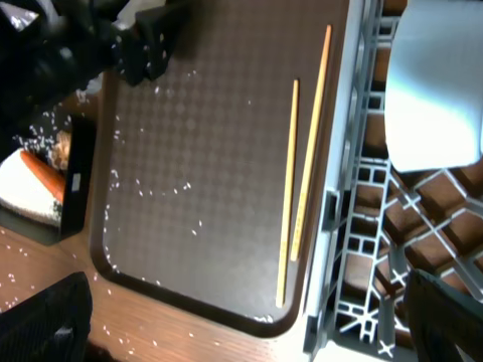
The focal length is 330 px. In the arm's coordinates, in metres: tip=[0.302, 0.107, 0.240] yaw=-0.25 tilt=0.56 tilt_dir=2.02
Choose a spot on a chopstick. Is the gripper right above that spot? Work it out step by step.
Chopstick: at (327, 38)
Where the gripper would land: (332, 223)
Offset right in the picture ≈ -0.018 m
Offset up in the picture ≈ 0.171 m
Picture right, in the arm's axes = (cos(yaw), sin(yaw)) = (cos(-0.25), sin(-0.25)) = (0.969, -0.247)
Picture up, in the arm's axes = (-sin(yaw), cos(yaw)) = (0.247, 0.969)
Move = offset right · picture right + offset up · picture up = -0.018 · (0.969, -0.247) + 0.171 · (0.247, 0.969) = (0.025, 0.170) m
Goal = tip + move = (0.302, 0.107) + (0.025, 0.170) = (0.327, 0.277) m
Distance to move = √(0.025² + 0.170²) = 0.172 m
Lined up (within 0.02 m)? 0.172 ≥ 0.02, so no
